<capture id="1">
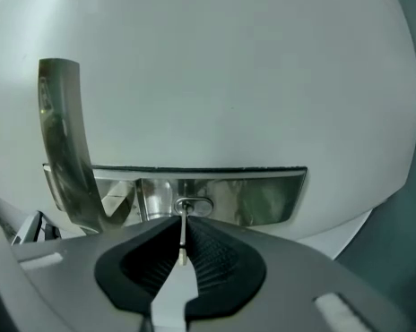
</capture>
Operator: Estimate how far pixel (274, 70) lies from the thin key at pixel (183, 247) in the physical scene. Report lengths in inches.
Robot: 7.2 inches.
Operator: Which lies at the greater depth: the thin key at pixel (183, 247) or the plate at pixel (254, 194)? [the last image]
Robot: The plate.
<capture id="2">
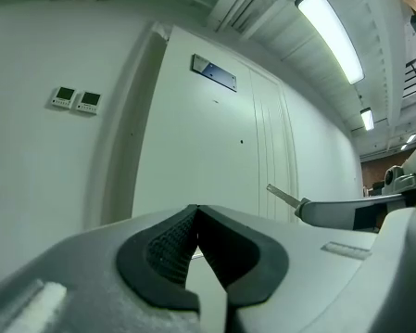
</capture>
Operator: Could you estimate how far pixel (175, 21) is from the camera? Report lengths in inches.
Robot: 21.8 inches.
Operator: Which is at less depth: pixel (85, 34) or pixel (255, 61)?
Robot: Pixel (85, 34).
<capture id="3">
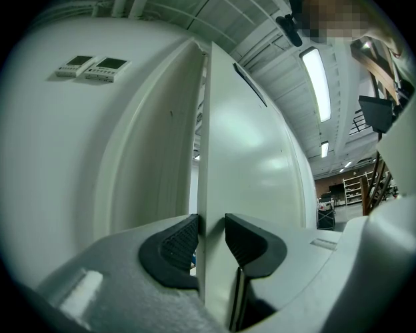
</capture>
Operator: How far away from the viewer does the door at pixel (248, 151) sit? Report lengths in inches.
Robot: 6.3 inches.
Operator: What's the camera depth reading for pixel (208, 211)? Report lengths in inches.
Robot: 4.1 inches.
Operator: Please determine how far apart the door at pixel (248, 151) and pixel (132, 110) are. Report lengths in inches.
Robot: 8.0 inches.
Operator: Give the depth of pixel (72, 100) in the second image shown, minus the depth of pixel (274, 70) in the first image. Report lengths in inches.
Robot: 8.2 inches.
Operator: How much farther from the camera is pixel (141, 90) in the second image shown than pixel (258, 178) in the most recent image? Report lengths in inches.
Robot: 11.4 inches.
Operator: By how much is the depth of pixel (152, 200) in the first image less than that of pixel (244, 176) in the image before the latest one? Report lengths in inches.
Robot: 18.8 inches.
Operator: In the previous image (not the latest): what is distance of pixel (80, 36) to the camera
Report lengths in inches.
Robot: 11.8 inches.
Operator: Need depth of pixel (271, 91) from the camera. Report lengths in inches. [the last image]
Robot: 40.2 inches.
